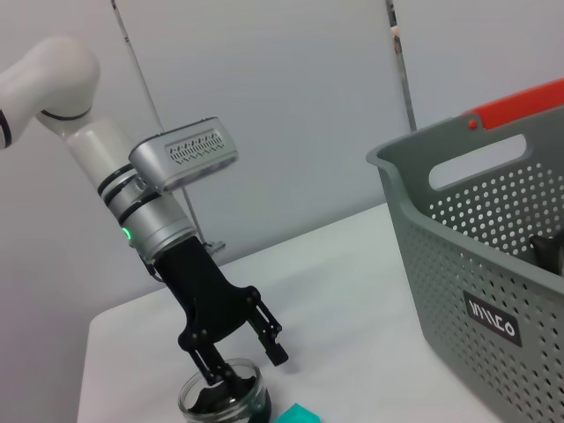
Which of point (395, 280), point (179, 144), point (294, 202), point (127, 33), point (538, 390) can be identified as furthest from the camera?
point (294, 202)

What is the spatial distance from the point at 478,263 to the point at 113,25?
63.3 cm

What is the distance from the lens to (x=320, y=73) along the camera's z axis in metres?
0.843

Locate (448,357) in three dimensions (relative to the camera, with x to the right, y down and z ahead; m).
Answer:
(0.136, 0.121, 0.455)

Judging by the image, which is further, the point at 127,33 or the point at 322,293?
the point at 127,33

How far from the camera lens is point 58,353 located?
2.897 feet

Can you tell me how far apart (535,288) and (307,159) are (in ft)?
2.002

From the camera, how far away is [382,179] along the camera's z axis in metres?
0.442

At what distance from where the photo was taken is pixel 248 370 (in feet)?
1.592

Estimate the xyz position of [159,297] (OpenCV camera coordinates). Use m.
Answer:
(-0.192, 0.125, 0.808)

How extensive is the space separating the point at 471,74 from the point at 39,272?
0.732m

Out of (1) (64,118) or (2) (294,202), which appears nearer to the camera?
(1) (64,118)

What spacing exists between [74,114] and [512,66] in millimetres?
642

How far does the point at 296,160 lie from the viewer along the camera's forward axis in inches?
34.53

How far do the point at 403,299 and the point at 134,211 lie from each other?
308mm

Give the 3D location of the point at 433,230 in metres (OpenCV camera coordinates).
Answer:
(0.101, 0.011, 0.372)

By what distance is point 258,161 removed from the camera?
864 mm

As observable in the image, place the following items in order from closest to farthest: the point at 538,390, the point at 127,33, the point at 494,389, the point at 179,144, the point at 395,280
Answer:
the point at 538,390 < the point at 494,389 < the point at 179,144 < the point at 395,280 < the point at 127,33

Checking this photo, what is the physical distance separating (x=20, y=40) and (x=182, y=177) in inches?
17.81

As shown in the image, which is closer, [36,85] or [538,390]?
[538,390]

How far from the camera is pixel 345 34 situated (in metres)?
0.834

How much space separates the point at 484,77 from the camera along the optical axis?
2.713 feet

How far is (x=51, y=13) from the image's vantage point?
2.424 ft
